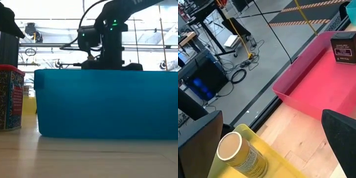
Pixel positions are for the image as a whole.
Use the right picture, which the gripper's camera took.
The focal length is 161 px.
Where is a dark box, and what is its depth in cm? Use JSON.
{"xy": [345, 48], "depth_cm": 41.1}
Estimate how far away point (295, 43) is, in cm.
235.5
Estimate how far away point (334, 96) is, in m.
0.39
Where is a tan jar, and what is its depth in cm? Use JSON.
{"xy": [239, 153], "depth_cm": 28.5}
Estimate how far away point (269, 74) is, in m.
2.16
